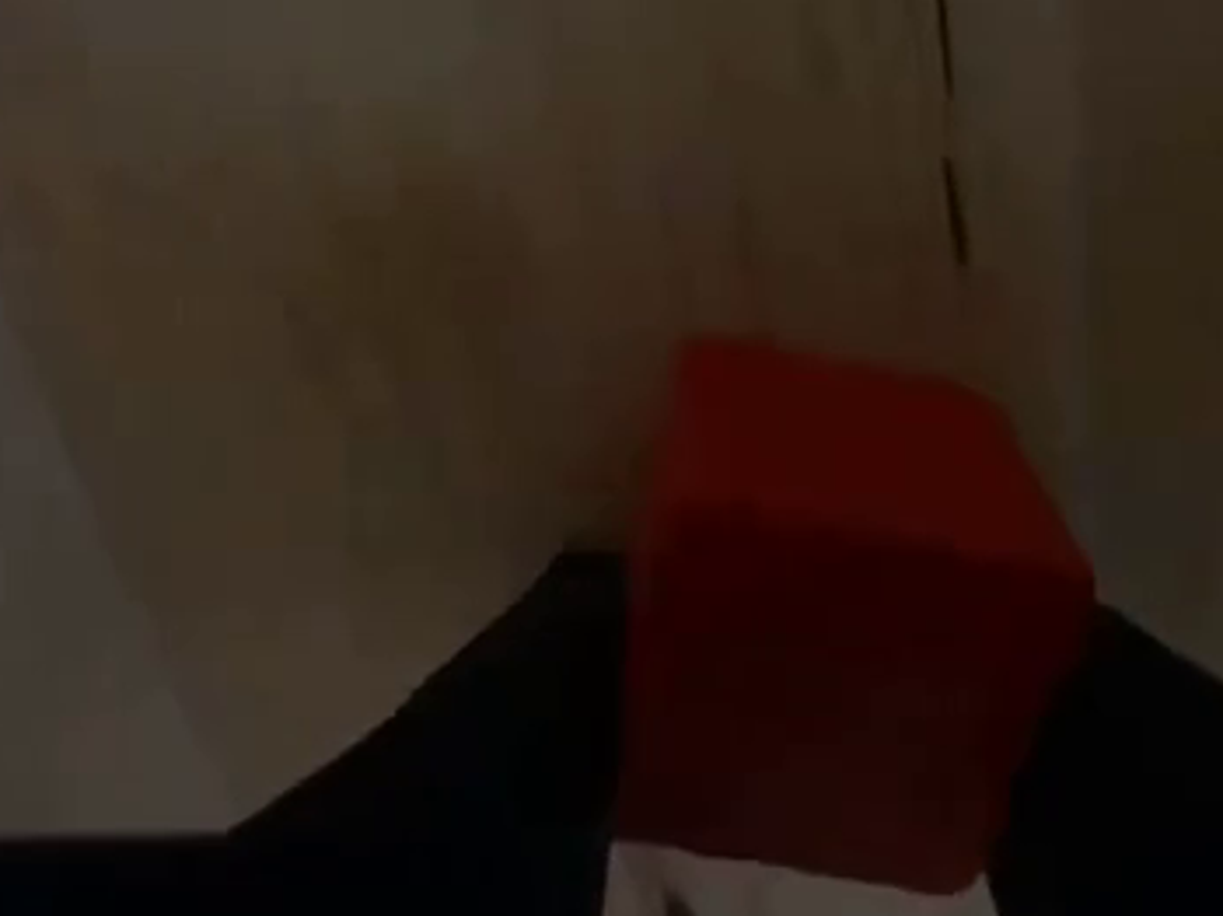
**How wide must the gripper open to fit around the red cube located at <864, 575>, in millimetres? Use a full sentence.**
Width-wise, the red cube located at <864, 575> comes in at 31 millimetres.

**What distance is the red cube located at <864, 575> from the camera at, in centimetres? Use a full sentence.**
Seen from the camera, the red cube located at <864, 575> lies at a depth of 7.8 centimetres.

